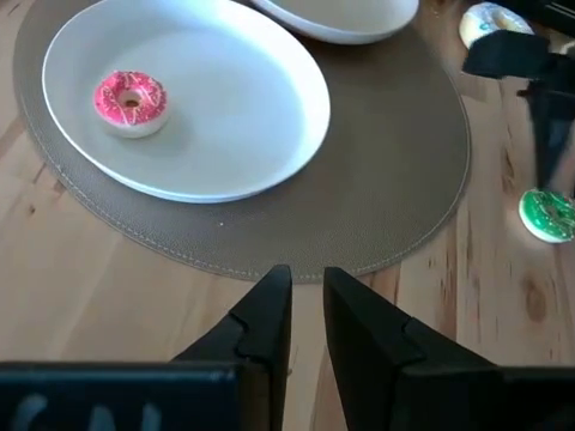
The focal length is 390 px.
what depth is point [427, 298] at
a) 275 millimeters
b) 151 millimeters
a)
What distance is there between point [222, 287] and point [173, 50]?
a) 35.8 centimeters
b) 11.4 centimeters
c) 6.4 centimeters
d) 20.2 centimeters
d)
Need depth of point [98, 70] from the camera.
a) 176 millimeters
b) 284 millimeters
b)
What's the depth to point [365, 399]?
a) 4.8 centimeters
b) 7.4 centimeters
b)
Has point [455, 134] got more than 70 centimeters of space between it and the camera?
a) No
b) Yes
a)
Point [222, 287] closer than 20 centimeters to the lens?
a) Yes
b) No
b)
